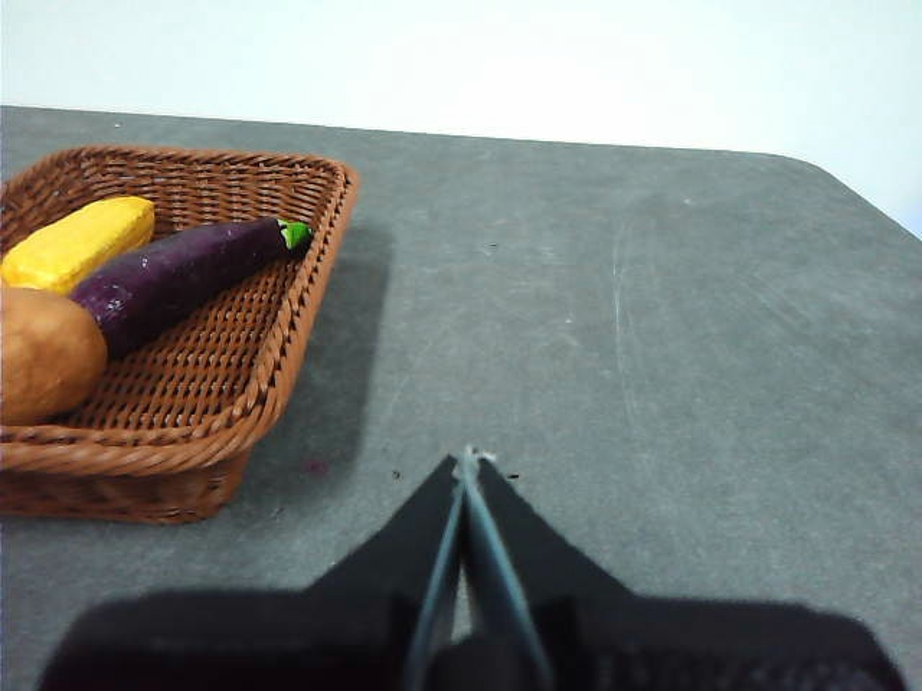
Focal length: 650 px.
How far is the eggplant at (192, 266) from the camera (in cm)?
34.3
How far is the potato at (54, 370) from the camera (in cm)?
26.4
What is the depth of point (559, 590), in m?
0.079
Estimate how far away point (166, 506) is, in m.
0.243
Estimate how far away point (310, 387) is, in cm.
33.1
